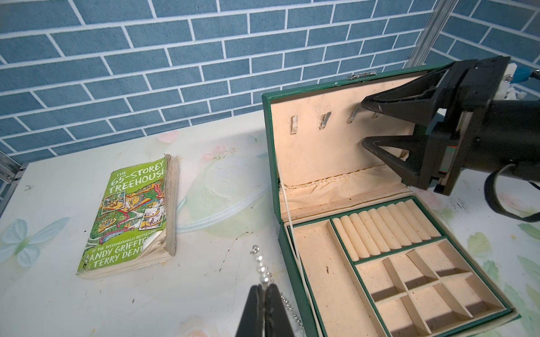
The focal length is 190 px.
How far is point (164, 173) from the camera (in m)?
0.361
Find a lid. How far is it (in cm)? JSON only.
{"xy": [334, 177], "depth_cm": 28.3}
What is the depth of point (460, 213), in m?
0.348
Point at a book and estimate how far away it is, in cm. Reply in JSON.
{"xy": [132, 240], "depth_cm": 29.0}
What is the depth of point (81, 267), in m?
0.272
